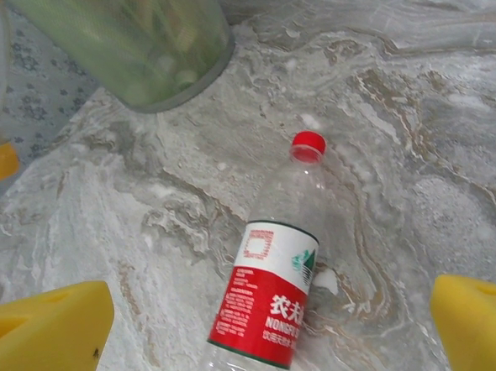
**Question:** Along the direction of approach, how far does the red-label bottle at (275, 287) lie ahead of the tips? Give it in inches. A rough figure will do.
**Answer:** About 4 in.

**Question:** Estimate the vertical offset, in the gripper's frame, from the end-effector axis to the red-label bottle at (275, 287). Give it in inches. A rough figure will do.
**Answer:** Down by 4 in.

